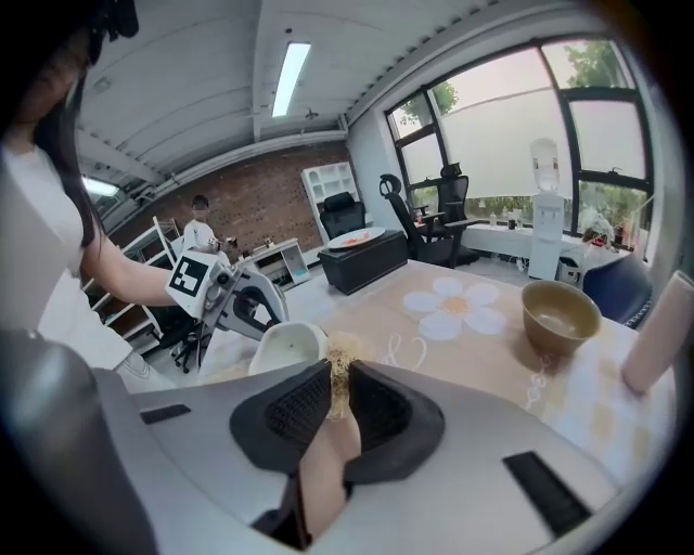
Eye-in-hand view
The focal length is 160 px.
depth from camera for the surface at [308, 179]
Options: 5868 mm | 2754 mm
2754 mm
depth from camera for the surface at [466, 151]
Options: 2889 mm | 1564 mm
1564 mm
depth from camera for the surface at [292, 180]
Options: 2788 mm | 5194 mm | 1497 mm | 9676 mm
2788 mm
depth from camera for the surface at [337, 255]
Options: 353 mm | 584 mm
353 mm
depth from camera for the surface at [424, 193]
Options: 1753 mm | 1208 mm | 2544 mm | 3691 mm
2544 mm
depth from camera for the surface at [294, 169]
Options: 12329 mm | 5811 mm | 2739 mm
2739 mm
